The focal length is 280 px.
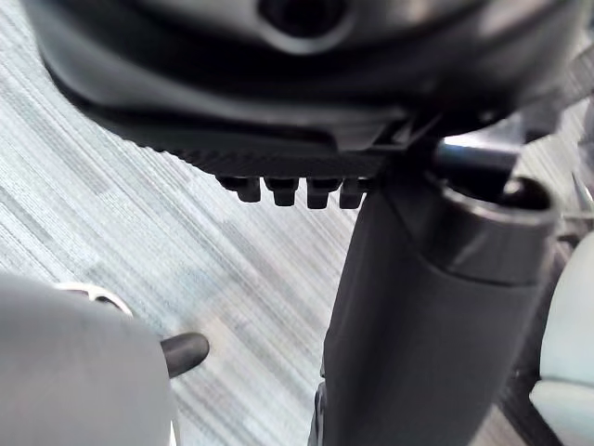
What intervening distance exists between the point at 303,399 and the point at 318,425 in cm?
59.2

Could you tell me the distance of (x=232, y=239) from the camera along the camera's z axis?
600 millimetres

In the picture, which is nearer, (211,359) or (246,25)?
(246,25)

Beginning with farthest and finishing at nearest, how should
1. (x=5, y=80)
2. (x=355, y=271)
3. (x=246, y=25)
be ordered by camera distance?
(x=5, y=80) → (x=355, y=271) → (x=246, y=25)

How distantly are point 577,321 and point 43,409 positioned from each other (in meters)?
0.904

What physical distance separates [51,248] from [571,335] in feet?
3.569

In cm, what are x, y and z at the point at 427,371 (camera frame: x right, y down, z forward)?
(2.0, 2.3, 4.7)

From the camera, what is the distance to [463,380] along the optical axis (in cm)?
4.6

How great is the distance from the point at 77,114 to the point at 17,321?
57.1cm

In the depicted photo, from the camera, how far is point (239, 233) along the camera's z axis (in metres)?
0.609

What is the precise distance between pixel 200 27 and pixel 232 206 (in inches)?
23.50

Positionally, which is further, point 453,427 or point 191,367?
point 191,367

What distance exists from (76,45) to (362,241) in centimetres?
5.7

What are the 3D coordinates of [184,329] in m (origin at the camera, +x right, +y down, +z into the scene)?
(-0.239, 0.179, 0.535)

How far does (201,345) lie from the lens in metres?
0.527

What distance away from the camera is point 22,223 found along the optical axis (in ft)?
1.565

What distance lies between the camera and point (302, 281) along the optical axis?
2.125 feet

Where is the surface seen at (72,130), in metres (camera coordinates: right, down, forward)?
(-0.450, -0.203, 0.526)

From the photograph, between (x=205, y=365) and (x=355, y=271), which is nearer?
(x=355, y=271)

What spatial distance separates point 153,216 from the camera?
55.1 cm

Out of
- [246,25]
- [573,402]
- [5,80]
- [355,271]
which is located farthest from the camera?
[573,402]

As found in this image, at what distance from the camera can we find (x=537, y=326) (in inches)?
29.25

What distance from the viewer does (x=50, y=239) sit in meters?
0.488
